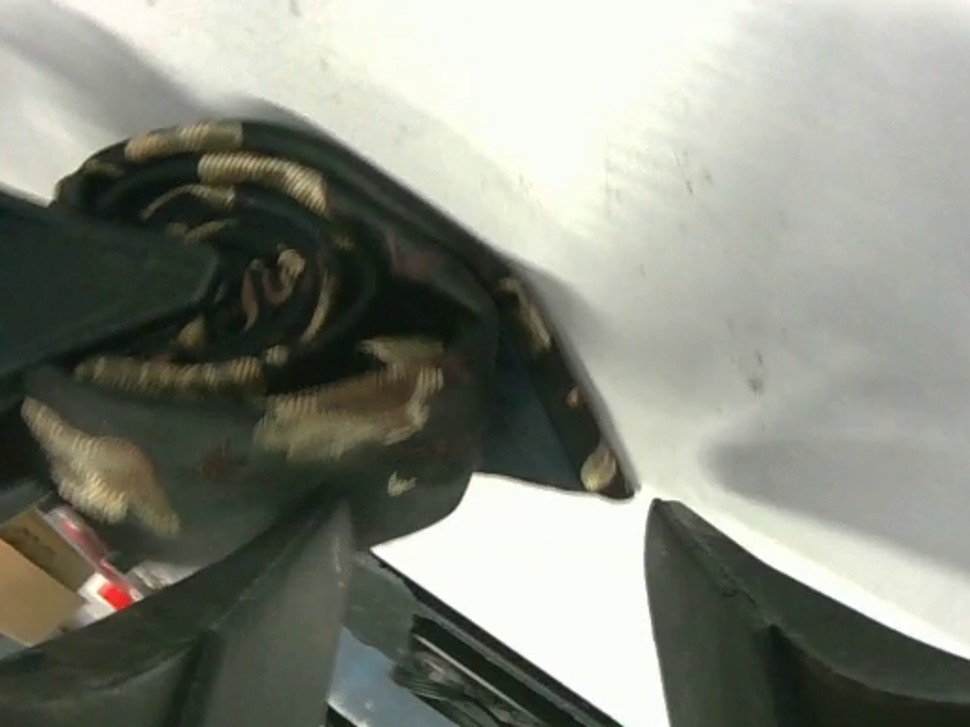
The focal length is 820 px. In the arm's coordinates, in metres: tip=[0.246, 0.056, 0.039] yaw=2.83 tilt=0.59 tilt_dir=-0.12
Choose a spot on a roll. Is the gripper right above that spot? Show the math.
Roll: pixel (285, 338)
Where the gripper would land: (559, 427)
Offset right in the picture ≈ -0.039 m
Offset up in the picture ≈ 0.027 m
Picture right, in the arm's axes = (cos(yaw), sin(yaw)) = (cos(2.83), sin(2.83)) = (-0.952, 0.307)
Picture up, in the arm's axes = (-sin(yaw), cos(yaw)) = (-0.307, -0.952)
Move = offset right · picture right + offset up · picture up = -0.039 · (-0.952, 0.307) + 0.027 · (-0.307, -0.952) = (0.029, -0.038) m
Goal = tip + move = (0.246, 0.056) + (0.029, -0.038) = (0.275, 0.018) m
Distance to move = √(0.029² + (-0.038)²) = 0.048 m
Lined up (within 0.02 m)? 0.048 ≥ 0.02, so no
